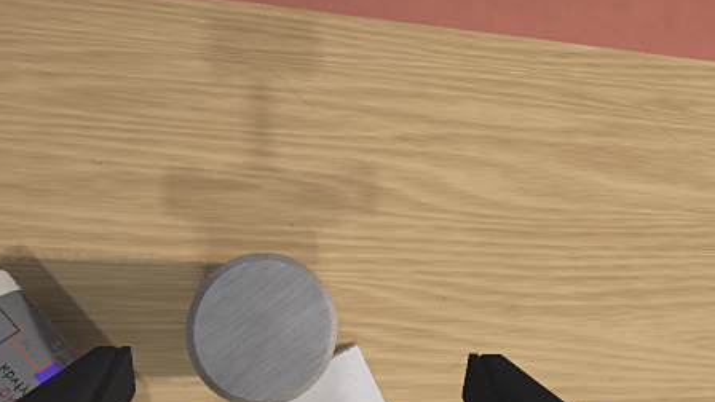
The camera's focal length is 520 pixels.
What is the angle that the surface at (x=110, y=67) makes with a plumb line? 90°.
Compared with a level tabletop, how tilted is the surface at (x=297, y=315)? 0°.
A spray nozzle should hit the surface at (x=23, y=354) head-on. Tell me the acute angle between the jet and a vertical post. 39°.
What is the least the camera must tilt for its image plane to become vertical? 71°.
